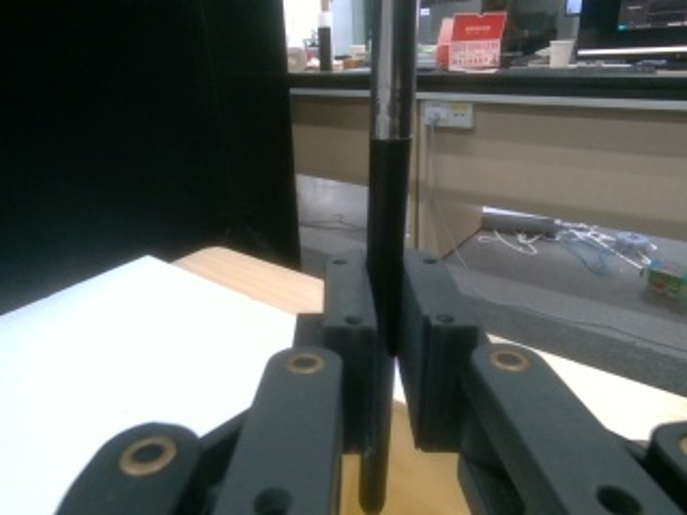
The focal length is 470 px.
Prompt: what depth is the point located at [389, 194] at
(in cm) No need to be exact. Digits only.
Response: 8

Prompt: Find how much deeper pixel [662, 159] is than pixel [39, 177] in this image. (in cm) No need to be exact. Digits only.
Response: 36

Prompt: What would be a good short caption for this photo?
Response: Gripper holding a slim black rod upright

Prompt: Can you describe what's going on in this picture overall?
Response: A dark two-fingered gripper is holding a slim, upright rod that is black with a shiny metallic section near the top. Below it is a light wooden surface partly covered by something flat and white. In the background there is a desk with a monitor, a cup and a red and white item, and loose cables lie on the grey floor.

